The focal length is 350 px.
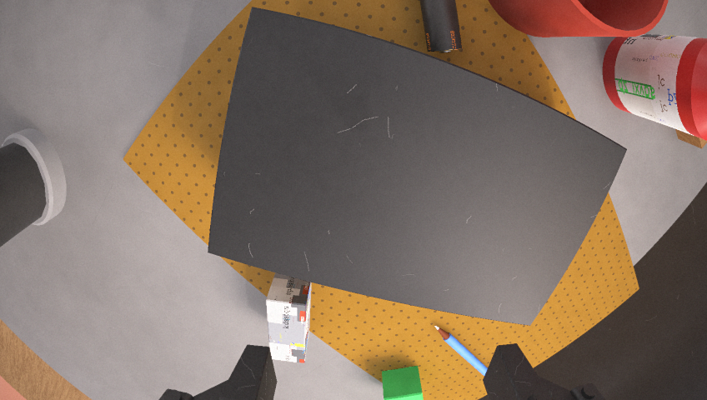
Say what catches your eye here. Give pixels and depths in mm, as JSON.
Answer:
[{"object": "bottle", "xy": [659, 79], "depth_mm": 139}, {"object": "cube", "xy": [402, 384], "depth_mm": 286}, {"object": "box", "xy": [400, 174], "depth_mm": 148}, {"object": "pen", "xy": [462, 351], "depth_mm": 286}]

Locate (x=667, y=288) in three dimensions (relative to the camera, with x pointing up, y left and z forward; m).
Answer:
(-0.147, -0.521, 0.392)

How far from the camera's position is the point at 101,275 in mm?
272

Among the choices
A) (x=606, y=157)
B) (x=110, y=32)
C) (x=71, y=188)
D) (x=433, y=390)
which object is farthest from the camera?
(x=433, y=390)

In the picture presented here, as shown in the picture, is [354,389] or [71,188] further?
[354,389]

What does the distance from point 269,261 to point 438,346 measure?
0.204m

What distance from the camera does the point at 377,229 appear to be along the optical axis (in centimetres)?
15.9

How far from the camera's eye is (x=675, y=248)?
0.415m

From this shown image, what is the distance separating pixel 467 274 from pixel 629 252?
224 millimetres

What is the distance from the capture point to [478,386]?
322 millimetres

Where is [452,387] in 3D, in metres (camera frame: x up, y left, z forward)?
(-0.199, -0.105, 0.321)

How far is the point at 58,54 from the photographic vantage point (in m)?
0.190

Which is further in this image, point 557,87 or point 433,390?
point 433,390

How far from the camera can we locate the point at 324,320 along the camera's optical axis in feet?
0.919

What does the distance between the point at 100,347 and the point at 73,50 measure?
1.111 ft

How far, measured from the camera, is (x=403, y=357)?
0.299 m

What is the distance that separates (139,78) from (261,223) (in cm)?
15.2

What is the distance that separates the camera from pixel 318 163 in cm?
14.7
